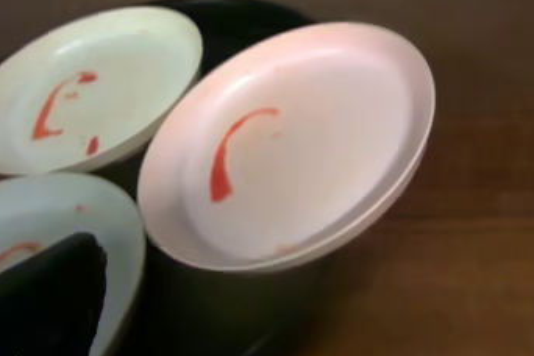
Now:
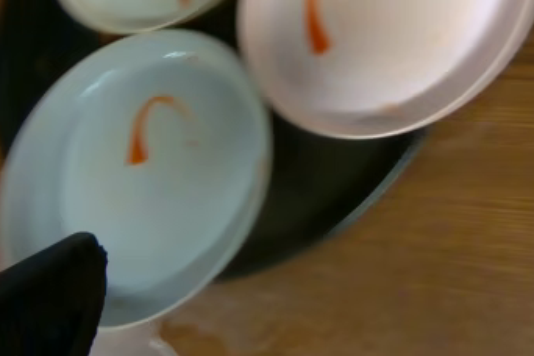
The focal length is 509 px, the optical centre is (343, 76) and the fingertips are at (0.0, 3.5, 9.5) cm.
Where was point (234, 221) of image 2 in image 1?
out of view
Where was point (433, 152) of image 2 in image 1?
[332, 311]
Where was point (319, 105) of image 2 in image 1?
[207, 248]
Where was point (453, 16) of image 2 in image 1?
[357, 165]
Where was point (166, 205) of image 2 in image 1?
out of view
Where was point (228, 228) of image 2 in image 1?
out of view
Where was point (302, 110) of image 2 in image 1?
[186, 250]
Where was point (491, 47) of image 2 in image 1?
[386, 185]
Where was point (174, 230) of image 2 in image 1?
out of view
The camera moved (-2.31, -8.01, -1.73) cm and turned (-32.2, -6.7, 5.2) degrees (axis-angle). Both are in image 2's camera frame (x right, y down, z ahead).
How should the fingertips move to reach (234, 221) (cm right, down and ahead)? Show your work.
In image 1: out of view, so can't triangulate
Depth ≈ 29.3 cm
Right of the camera = (x - centre x) · depth / focal length = (234 - 343) · 29.3 / 509 = -6.3 cm
Down from the camera = (y - centre y) · depth / focal length = (221 - 76) · 29.3 / 509 = 8.3 cm
From the fingertips = (right, down, depth) - fingertips = (-6.3, 8.3, 29.3) - (0.0, 3.5, 9.5) = (-6.3, 4.8, 19.8) cm
Would the fingertips close on that exact spot? no
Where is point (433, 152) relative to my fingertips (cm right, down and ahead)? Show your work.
In image 1: (332, 311)
Lens distortion: small
Corrected for the turn = (332, 311) rotated by (32.2, 6.7, -5.2) degrees = (399, 8)
Shift in y = 8 - 152 = -144 px
Pixels from centre = 8 - 76 = -68 px
Depth = (focal length · move down - pixels from centre · move ahead) / shift = (509 · (-8.01) - (-68) · (-1.73)) / (-144) = (-4077.09 - 117.64) / (-144) = -4194.73 / (-144) = 29.1 cm
Right of the camera = (x - centre x) · depth / focal length = (433 - 343) · 29.1 / 509 = 5.1 cm
Down from the camera = (y - centre y) · depth / focal length = (152 - 76) · 29.1 / 509 = 4.3 cm
From the fingertips = (right, down, depth) - fingertips = (5.1, 4.3, 29.1) - (0.0, 3.5, 9.5) = (5.1, 0.8, 19.6) cm
Would the fingertips close on that exact spot? no
